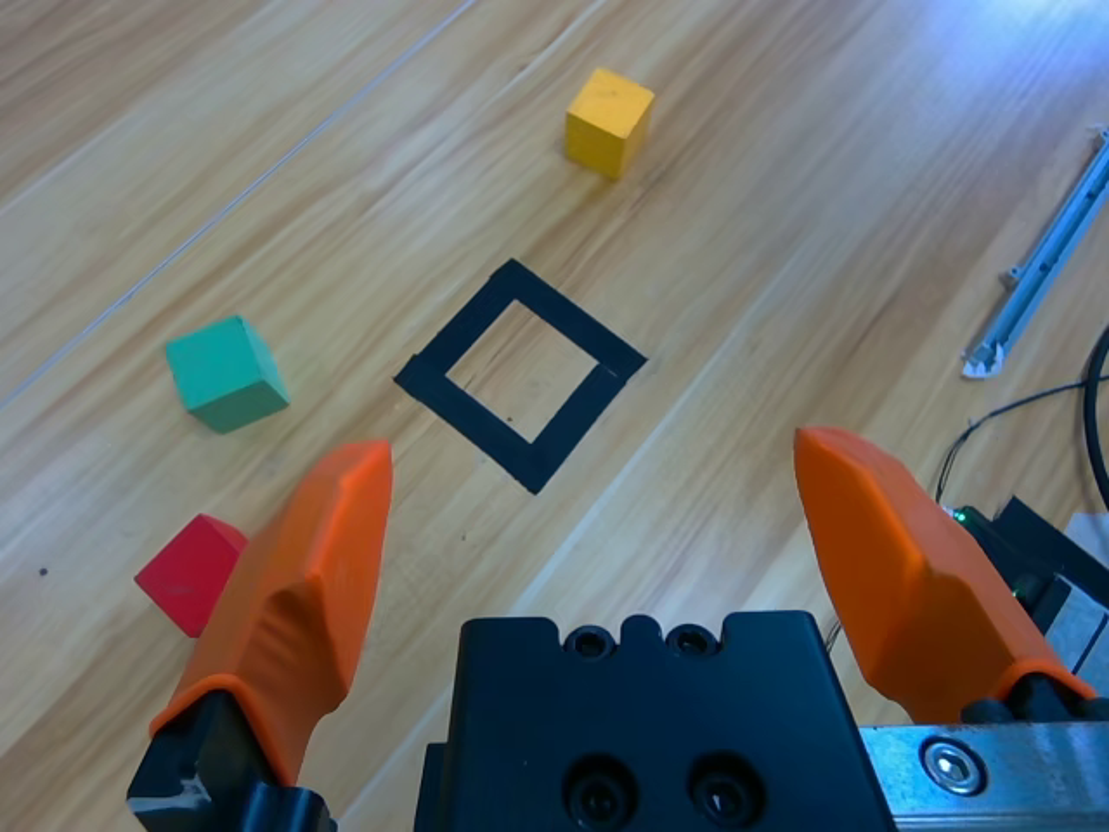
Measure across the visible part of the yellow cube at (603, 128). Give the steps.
Physical size ≈ 5.6 cm
Opposite edges: (584, 167), (628, 79)
Size in the image = √((628 − 584)² + (167 − 79)²) = 98 px
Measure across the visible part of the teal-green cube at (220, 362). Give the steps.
Physical size ≈ 5.4 cm
Opposite edges: (205, 325), (245, 423)
Size in the image = √((245 − 205)² + (423 − 325)²) = 106 px
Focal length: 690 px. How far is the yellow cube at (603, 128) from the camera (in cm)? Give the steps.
Depth = focal length × physical size / size in the image = 690 × 5.6 / 98 = 39.4 cm
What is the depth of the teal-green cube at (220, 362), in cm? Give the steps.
Depth = focal length × physical size / size in the image = 690 × 5.4 / 106 = 35.2 cm
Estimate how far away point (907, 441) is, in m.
0.380
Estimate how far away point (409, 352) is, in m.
0.386
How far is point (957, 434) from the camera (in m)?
0.382
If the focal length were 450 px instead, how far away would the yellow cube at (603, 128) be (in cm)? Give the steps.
Depth = focal length × physical size / size in the image = 450 × 5.6 / 98 = 25.7 cm
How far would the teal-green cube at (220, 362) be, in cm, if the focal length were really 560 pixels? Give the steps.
Depth = focal length × physical size / size in the image = 560 × 5.4 / 106 = 28.5 cm
